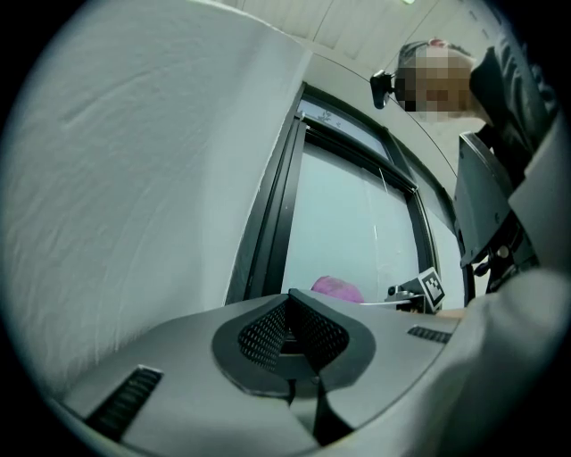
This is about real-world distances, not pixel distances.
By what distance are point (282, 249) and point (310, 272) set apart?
136mm

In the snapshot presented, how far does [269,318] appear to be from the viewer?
78mm

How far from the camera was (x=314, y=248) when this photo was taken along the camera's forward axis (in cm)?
39.7

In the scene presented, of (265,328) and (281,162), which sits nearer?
(265,328)

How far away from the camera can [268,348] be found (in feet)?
0.245

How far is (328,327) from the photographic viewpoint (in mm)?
65

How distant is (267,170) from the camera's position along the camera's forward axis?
334 mm

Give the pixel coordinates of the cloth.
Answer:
(335, 288)

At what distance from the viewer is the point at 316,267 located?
377 millimetres

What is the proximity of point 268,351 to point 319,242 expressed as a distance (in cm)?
35.7

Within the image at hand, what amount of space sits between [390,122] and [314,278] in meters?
1.784

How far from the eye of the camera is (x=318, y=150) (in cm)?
58.7

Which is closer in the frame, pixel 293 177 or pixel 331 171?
pixel 293 177

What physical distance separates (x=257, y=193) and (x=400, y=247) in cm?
68.6

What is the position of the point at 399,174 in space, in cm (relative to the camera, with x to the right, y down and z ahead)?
(66.2, -32.0, 62.7)

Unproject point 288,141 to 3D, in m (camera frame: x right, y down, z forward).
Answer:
(0.005, -0.303, 0.420)

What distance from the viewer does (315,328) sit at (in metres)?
0.075

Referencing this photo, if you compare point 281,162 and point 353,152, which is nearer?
point 281,162
